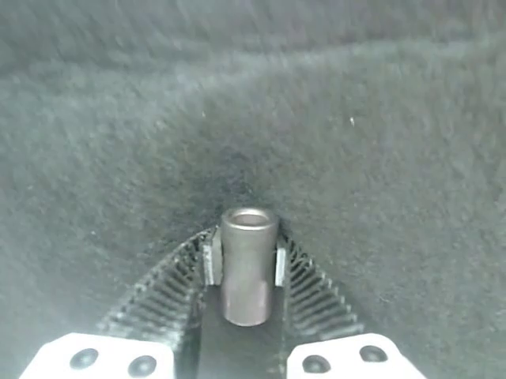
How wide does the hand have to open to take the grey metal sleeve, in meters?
0.018 meters
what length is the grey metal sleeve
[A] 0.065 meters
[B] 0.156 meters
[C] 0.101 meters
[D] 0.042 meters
D
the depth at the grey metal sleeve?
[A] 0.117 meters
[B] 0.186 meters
A
